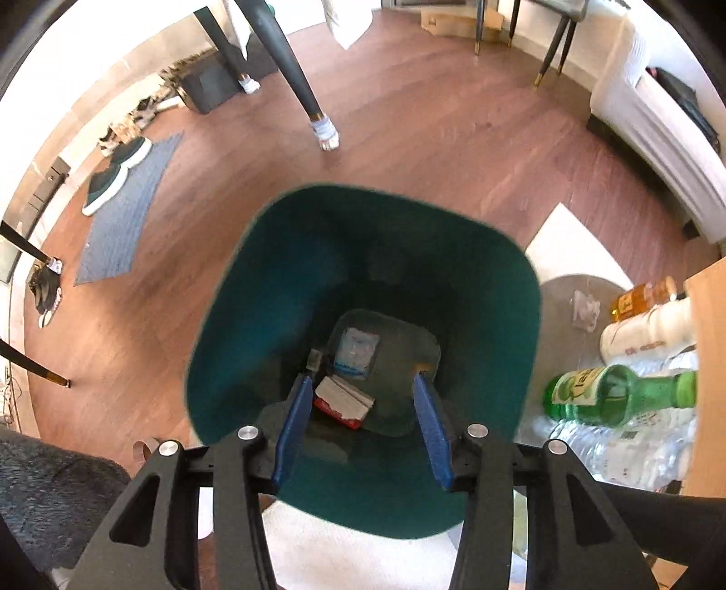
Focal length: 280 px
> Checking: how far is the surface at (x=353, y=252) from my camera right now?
28.9 cm
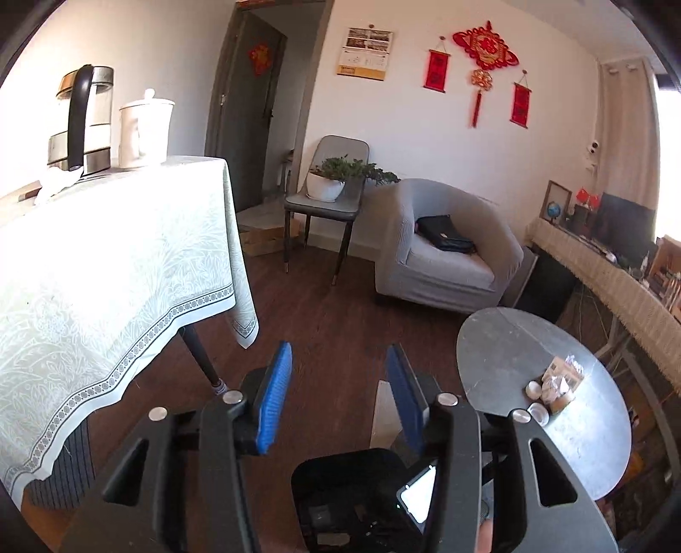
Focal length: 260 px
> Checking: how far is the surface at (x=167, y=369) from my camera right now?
77.7 cm
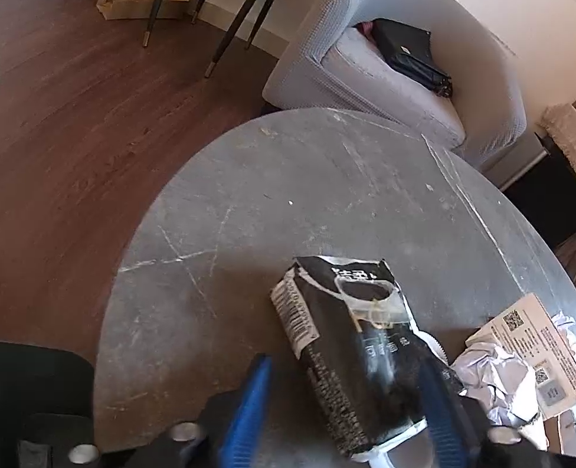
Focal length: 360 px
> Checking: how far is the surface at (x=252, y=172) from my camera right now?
18.7 cm
